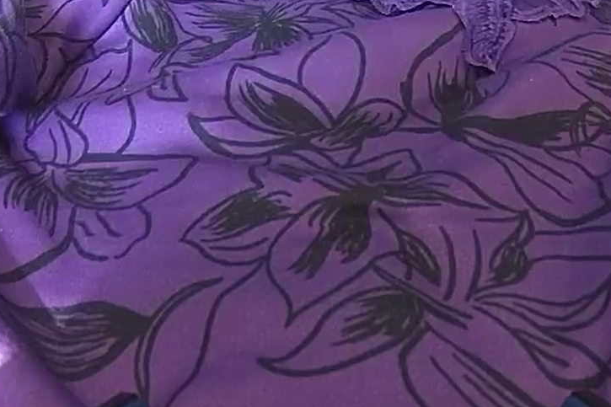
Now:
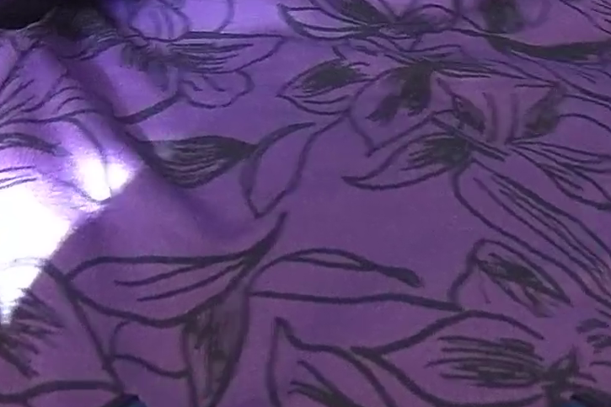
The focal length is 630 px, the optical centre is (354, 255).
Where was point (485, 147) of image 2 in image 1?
[442, 308]
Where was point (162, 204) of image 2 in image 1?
[33, 400]
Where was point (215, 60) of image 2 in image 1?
[114, 191]
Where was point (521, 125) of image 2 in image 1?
[485, 271]
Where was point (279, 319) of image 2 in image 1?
out of view
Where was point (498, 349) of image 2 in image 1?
out of view
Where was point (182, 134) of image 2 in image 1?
[67, 298]
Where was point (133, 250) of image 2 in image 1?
out of view
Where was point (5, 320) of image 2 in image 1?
out of view
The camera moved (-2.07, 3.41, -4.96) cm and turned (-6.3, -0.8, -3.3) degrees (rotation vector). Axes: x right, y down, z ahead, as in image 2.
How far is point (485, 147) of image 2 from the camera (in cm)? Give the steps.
Same point in image 1: (442, 308)
Lens distortion: small
Without the rotation = (442, 308) rotated by (6.3, 0.8, 3.3) degrees = (449, 244)
Shift in y = 244 - 147 = 97 px
Pixels from centre = 244 - 255 = -11 px
Depth = (focal length * move down - pixels from centre * move ahead) / shift = (630 * 3.41 - (-11) * (-4.96)) / 97 = (2148.3 - 54.56) / 97 = 2093.74 / 97 = 21.6 cm
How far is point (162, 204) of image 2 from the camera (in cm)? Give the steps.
Same point in image 1: (33, 400)
Lens distortion: too large to triangulate
Depth by eye: about 20.2 cm
